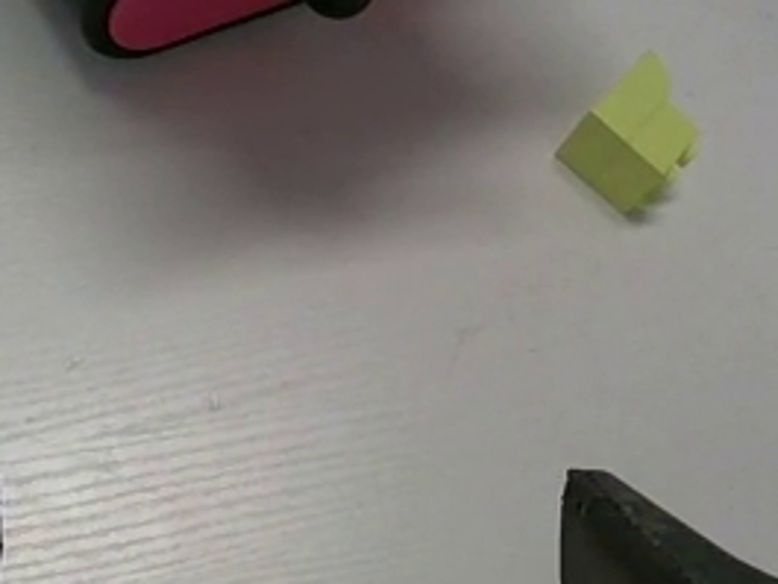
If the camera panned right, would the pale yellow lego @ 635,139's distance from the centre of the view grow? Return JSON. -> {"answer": "no"}
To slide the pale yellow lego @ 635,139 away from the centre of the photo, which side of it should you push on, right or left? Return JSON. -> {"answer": "left"}
